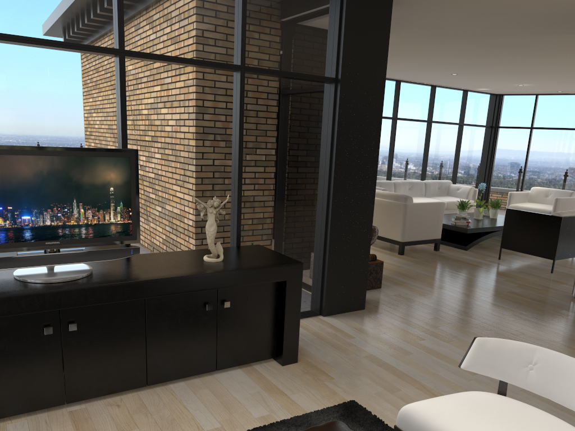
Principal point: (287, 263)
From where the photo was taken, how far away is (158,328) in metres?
3.00

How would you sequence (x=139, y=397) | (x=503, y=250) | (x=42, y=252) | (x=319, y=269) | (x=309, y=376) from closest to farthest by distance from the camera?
1. (x=42, y=252)
2. (x=139, y=397)
3. (x=309, y=376)
4. (x=319, y=269)
5. (x=503, y=250)

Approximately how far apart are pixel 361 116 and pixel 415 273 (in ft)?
8.49

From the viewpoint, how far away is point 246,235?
3989mm

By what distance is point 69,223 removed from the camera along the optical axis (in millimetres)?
2799

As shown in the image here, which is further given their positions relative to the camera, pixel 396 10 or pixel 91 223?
pixel 396 10

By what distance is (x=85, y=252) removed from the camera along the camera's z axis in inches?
113

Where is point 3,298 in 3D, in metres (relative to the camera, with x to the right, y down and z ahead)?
(-1.39, 0.18, 2.43)

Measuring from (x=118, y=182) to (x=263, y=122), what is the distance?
1385mm

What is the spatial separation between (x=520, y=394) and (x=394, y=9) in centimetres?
346

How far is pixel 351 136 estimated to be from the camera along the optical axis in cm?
419

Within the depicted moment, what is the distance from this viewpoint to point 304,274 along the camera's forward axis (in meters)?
4.39

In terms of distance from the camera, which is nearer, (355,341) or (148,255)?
(148,255)

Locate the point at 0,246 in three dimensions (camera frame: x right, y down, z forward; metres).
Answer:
(-1.53, -0.09, 2.64)

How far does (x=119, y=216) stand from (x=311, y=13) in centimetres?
222

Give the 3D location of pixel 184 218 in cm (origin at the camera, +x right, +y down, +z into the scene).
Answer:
(-76, -33, 367)

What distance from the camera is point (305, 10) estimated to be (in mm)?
3799

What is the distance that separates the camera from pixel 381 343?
3.96m

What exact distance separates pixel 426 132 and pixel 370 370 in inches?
312

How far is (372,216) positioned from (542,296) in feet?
7.85

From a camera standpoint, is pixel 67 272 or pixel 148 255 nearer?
pixel 67 272

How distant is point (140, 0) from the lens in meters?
3.17

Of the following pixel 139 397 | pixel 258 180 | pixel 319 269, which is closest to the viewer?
pixel 139 397
